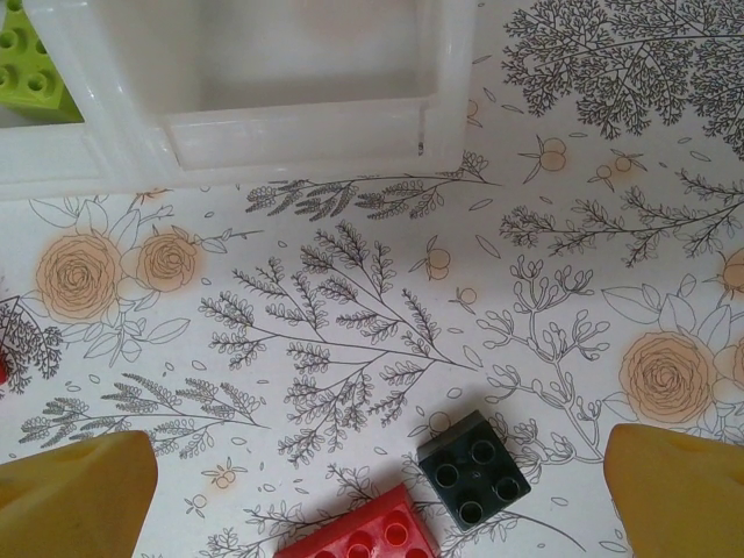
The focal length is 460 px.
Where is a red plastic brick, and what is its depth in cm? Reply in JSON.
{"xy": [366, 529], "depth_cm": 17.1}
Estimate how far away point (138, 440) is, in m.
0.089
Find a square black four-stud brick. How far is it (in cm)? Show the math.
Pixel: (472, 467)
Edge pixels: (436, 494), (506, 448)
Size in pixels = sqrt((506 - 436)**2 + (494 - 448)**2) = 84 px
Physical size ~ 3.2 cm
Depth = focal length * physical size / size in pixels = 460 * 3.2 / 84 = 17.5 cm
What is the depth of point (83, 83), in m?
0.144
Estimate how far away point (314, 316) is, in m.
0.198
